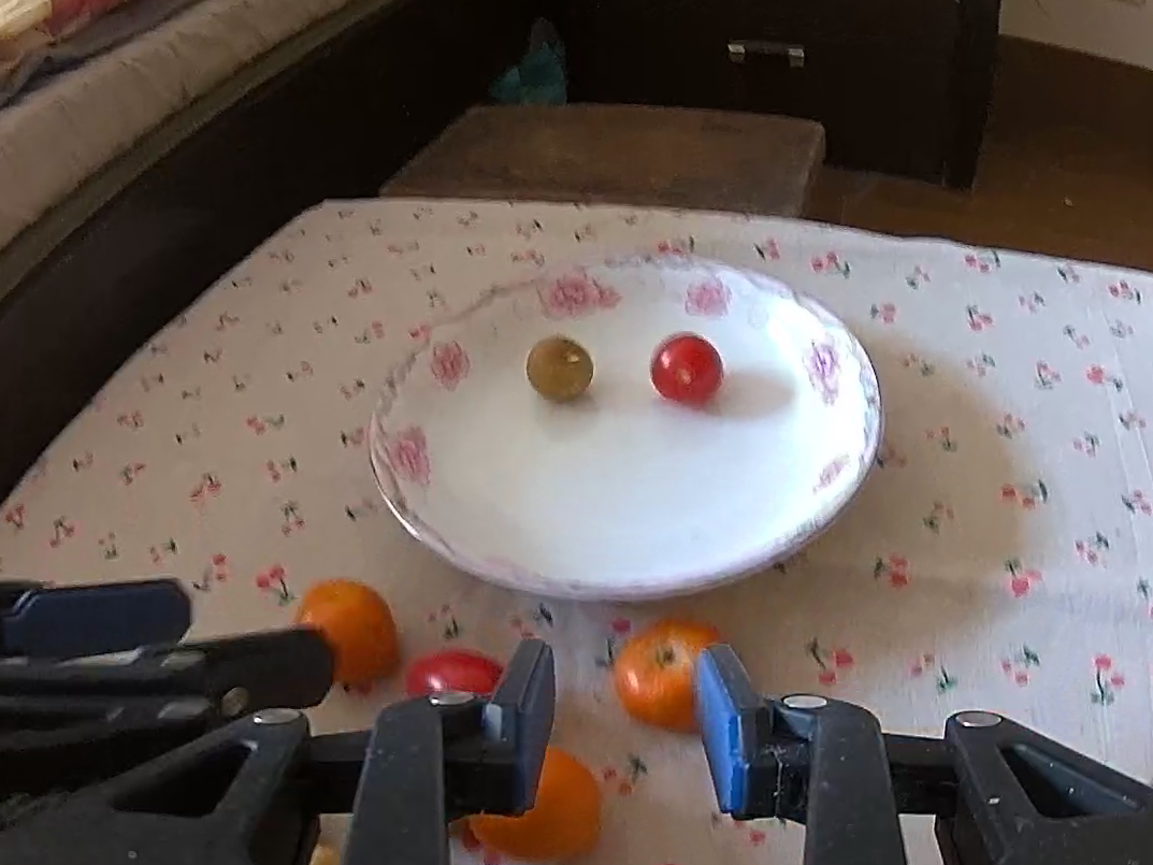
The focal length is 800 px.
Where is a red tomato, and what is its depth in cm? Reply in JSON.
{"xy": [686, 369], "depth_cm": 30.7}
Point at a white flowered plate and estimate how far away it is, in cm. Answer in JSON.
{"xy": [637, 503], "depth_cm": 28.8}
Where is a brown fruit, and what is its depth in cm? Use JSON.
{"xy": [559, 366], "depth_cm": 31.9}
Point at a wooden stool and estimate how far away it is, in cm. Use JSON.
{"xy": [616, 159], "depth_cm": 50.1}
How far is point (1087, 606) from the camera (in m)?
0.241
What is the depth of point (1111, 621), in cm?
23.5
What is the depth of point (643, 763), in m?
0.226
